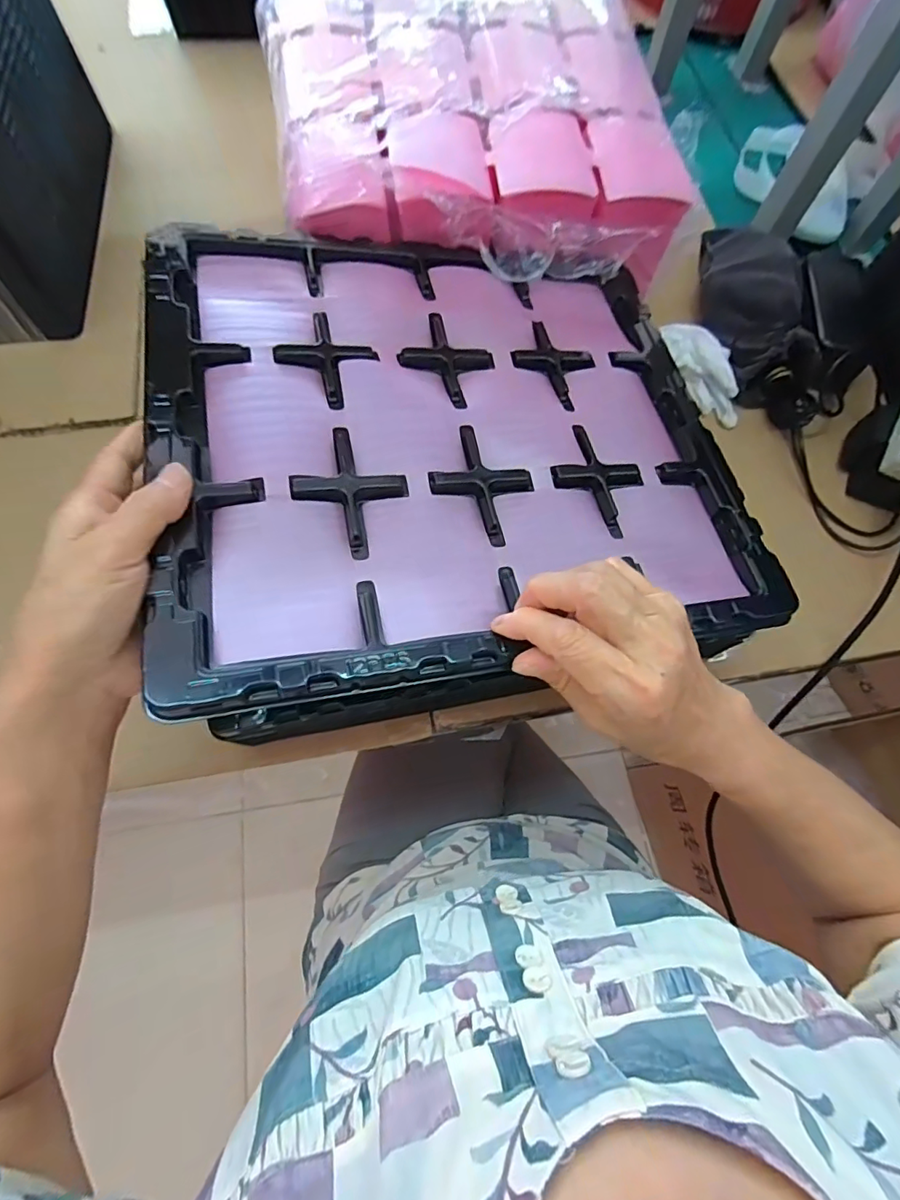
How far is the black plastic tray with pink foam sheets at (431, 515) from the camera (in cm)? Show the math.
Opposite edges: (147, 587), (795, 591)
Real span ≈ 42.2 cm
Span in pixels = sqrt((795 - 147)^2 + (591 - 587)^2) = 648 px
Focal length ≈ 520 px
Depth = focal length * real span / span in pixels = 520 * 42.2 / 648 = 33.9 cm
